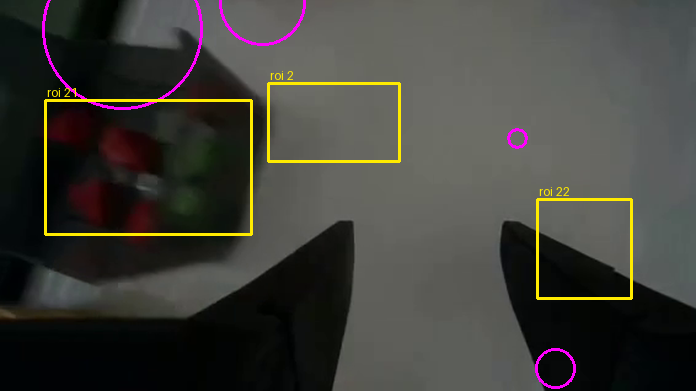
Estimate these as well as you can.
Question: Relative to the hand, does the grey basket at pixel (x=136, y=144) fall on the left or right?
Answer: Left

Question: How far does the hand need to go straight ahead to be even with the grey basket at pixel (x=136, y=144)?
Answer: Approx. 7.2 inches

